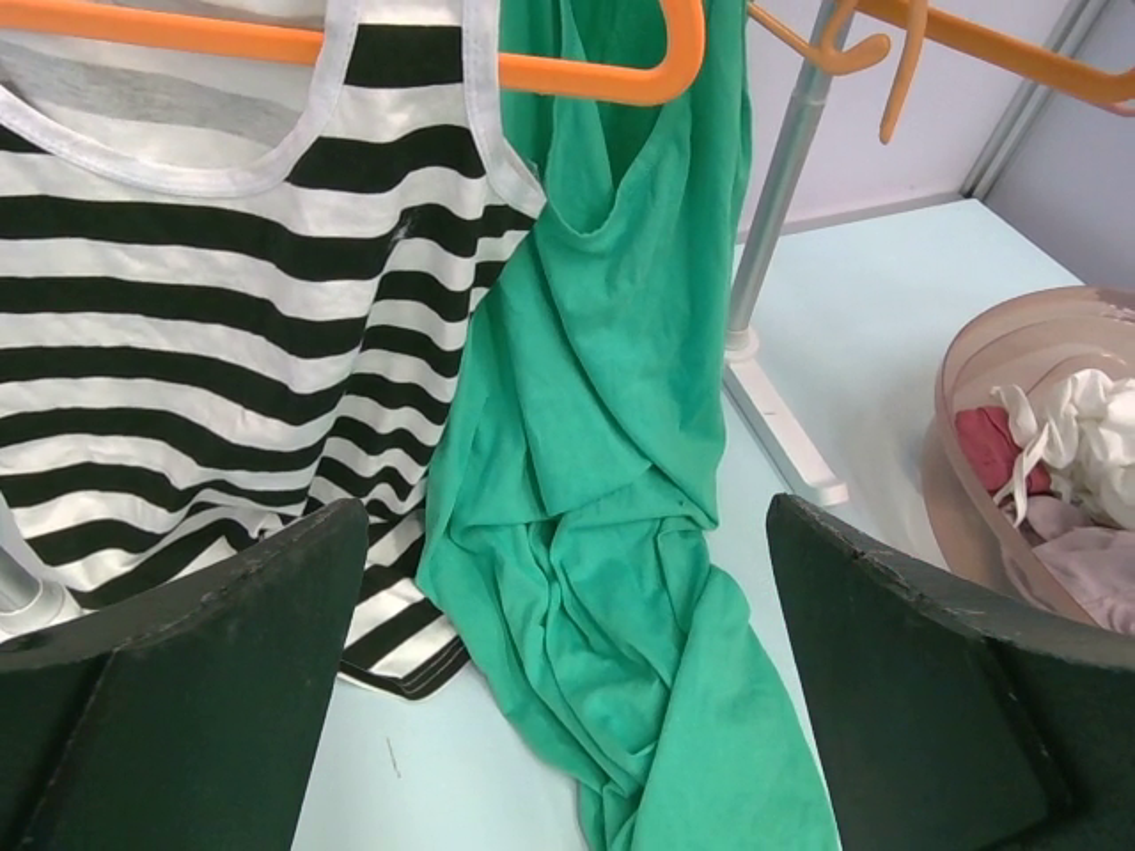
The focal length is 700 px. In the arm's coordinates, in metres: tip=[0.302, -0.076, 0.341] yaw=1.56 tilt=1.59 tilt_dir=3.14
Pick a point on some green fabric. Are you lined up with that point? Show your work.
Green fabric: pixel (621, 532)
Spot straight below the gripper: (530, 828)
Error right in the image ≈ 0.054 m
Error up in the image ≈ 0.173 m
Image right, in the arm's axes = (cos(yaw), sin(yaw)) = (cos(1.56), sin(1.56)) = (0.011, 1.000)
Image up, in the arm's axes = (-sin(yaw), cos(yaw)) = (-1.000, 0.011)
Move = error right · image right + error up · image up = 0.054 · (0.011, 1.000) + 0.173 · (-1.000, 0.011) = (-0.172, 0.056) m
Goal = tip + move = (0.302, -0.076) + (-0.172, 0.056) = (0.130, -0.020) m
Length of the move = √((-0.172)² + 0.056²) = 0.181 m
Lined up (within 0.02 m)? 0.181 ≥ 0.02, so no
